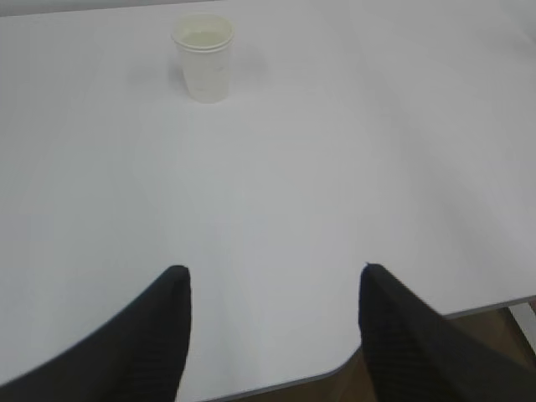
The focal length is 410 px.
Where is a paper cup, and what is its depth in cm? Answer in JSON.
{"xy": [203, 59], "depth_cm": 47.3}
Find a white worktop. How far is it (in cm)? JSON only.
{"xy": [277, 192], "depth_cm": 44.1}
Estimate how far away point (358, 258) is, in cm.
39.3
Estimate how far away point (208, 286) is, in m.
0.371
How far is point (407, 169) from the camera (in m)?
0.466
